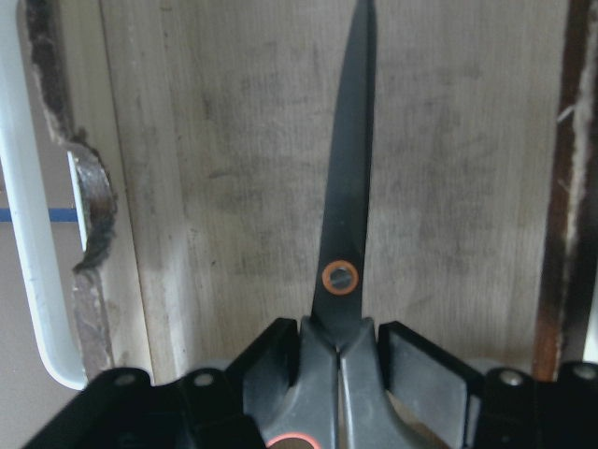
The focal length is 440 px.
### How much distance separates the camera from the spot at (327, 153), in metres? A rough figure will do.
The camera is 0.20 metres from the spot at (327, 153).

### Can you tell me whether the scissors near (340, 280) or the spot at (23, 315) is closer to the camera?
The scissors near (340, 280), it seems.

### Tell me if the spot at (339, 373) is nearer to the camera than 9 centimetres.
no

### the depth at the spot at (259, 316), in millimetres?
Close to 213 millimetres.

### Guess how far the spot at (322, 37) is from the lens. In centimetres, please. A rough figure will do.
That's 19 centimetres.

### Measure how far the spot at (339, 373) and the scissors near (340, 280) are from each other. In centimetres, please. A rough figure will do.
Close to 3 centimetres.

